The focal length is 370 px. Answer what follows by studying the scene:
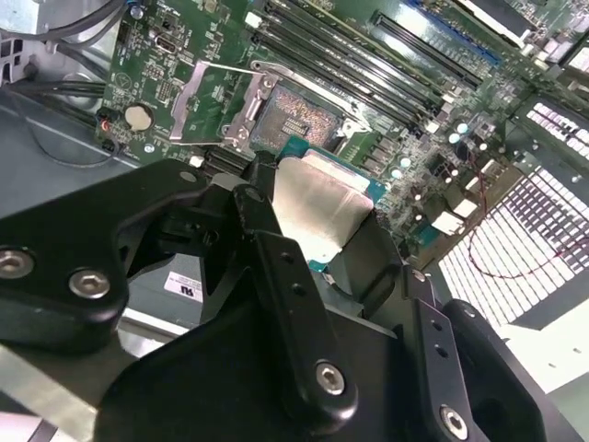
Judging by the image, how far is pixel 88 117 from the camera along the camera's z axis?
30.8 cm

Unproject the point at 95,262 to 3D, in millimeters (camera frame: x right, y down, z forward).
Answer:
(-34, 8, 63)

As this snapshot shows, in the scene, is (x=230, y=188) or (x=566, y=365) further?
(x=566, y=365)

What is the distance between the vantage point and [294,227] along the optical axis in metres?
0.15

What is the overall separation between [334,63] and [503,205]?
0.554 feet

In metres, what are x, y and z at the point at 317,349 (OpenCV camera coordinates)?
(0.005, 0.023, 0.065)

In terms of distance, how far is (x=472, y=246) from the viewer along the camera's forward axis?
294 millimetres

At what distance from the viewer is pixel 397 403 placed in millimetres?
73

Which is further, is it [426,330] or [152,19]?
[152,19]

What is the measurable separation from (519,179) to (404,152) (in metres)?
0.09

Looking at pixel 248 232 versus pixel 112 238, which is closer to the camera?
pixel 112 238

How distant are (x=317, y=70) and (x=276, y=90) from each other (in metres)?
0.03

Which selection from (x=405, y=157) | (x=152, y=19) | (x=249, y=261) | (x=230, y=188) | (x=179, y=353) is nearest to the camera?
(x=179, y=353)

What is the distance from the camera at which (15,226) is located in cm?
6.2

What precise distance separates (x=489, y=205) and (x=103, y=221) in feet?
0.97

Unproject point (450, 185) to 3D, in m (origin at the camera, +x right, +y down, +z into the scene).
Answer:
(0.138, -0.030, 0.319)

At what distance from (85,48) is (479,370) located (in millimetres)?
324

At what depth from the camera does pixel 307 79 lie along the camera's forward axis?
0.27 m

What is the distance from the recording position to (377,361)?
81 millimetres

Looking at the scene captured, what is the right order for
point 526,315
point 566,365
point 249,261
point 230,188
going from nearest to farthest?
point 249,261, point 230,188, point 526,315, point 566,365

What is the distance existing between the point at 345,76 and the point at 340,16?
40 millimetres

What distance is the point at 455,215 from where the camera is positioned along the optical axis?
0.30 m

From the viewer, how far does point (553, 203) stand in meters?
0.24
